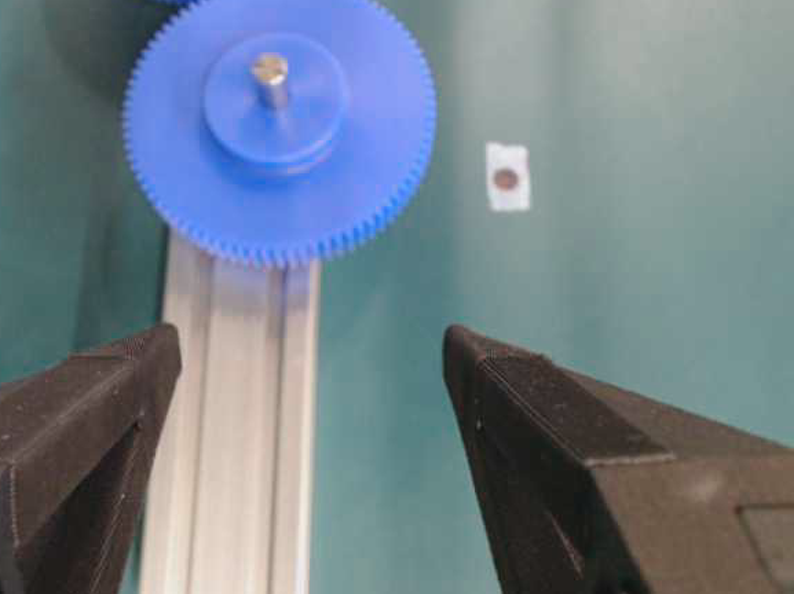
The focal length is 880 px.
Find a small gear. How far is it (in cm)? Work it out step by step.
Position in the image: (281, 103)
Edge pixels: (124, 127), (434, 127)
Size in the image = 434 - 124 = 310 px
Real size ~ 12.1 cm
Depth = focal length * real size / size in the image = 880 * 12.1 / 310 = 34.3 cm
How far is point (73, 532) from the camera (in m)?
0.130
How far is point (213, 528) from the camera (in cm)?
33.4
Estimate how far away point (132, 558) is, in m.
0.342
